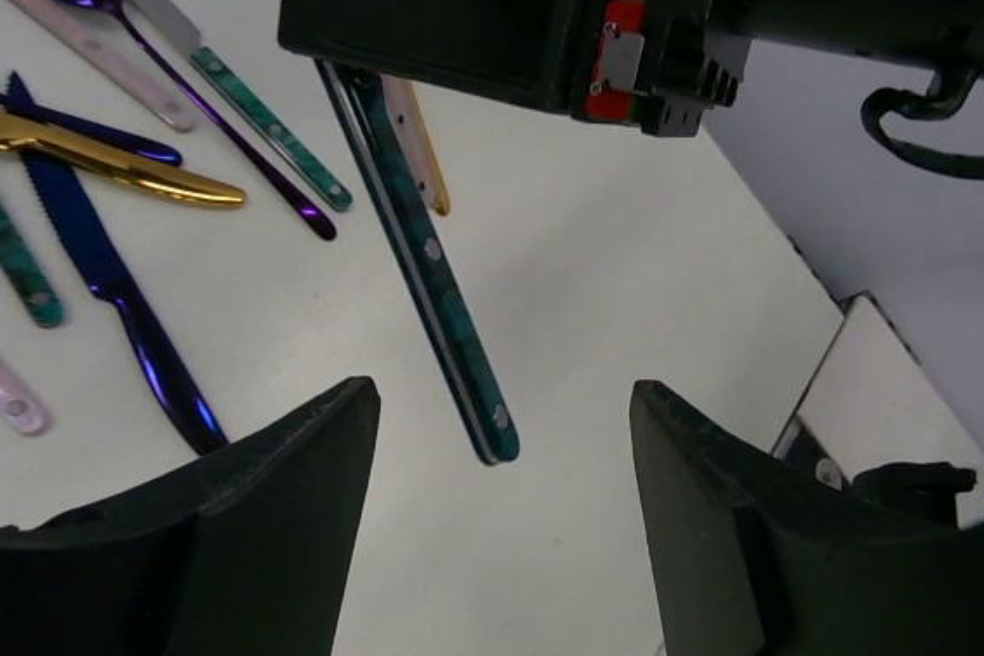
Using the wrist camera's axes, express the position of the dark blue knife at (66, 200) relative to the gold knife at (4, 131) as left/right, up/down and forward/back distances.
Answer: Right 2 centimetres / down 3 centimetres / forward 1 centimetre.
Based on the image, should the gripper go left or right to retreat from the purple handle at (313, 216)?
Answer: Right.
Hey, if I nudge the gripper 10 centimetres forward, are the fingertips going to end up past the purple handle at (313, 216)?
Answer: Nope.
